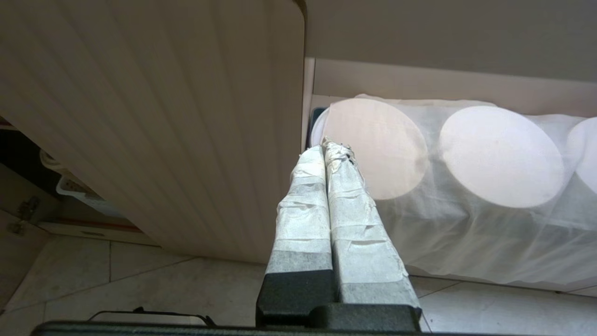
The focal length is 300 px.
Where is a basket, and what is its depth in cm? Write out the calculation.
Position in the image: (67, 188)
Edge pixels: (58, 183), (120, 217)
Size in pixels = √((120 - 58)² + (217 - 183)²) = 71 px
Actual size ≈ 19.4 cm
Depth = focal length × actual size / size in pixels = 300 × 19.4 / 71 = 82.0 cm
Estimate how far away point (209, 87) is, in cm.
28.9
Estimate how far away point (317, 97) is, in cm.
74.3
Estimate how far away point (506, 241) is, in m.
0.590
